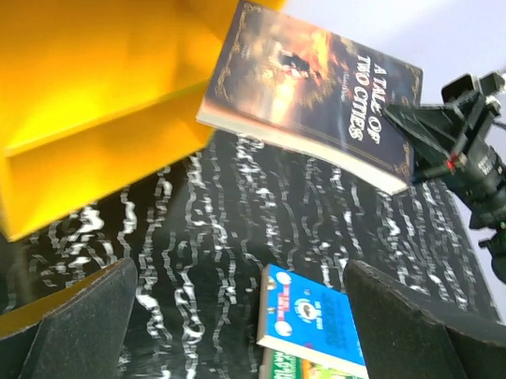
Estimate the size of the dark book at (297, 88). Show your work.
Real size ≈ 17.2 cm
Endpoints: (218, 59), (389, 123)
Size in the image = √((389 - 218)² + (123 - 59)²) = 183 px
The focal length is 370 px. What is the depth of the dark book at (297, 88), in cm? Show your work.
Depth = focal length · real size / size in the image = 370 · 17.2 / 183 = 34.8 cm
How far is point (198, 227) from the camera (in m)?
0.582
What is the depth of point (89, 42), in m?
0.406
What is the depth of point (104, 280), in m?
0.117
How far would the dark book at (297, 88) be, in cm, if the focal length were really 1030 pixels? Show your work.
Depth = focal length · real size / size in the image = 1030 · 17.2 / 183 = 96.8 cm
